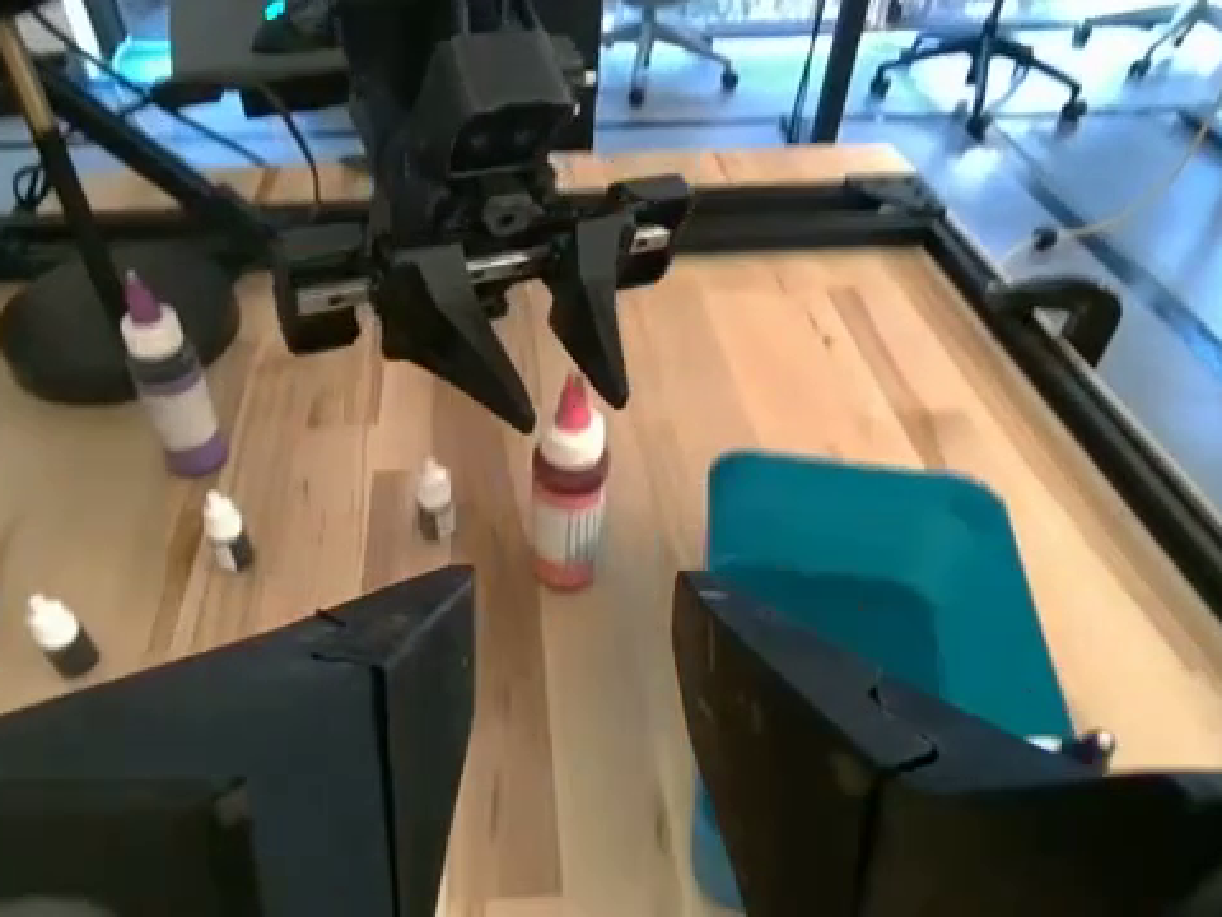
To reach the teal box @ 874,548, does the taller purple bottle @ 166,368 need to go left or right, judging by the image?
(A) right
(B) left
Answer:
(A)
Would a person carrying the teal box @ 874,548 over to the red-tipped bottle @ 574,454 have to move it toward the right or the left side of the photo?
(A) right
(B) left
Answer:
(B)
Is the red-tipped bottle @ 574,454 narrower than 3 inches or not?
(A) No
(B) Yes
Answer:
(B)
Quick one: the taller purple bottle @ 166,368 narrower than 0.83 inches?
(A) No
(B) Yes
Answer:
(A)
